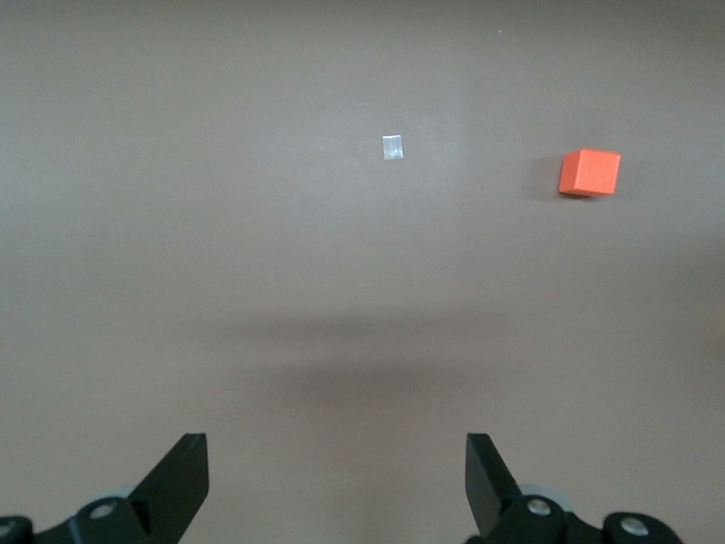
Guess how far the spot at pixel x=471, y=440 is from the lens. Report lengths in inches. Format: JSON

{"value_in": 5.8}

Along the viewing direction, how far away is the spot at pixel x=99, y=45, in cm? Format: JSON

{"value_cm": 55.3}

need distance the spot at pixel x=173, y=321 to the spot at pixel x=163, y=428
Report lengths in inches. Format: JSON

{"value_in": 6.2}

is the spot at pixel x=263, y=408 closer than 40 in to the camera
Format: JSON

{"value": true}

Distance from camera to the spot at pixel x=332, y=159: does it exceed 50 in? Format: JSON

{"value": false}

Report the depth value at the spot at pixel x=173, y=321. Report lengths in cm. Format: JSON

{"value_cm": 60.0}

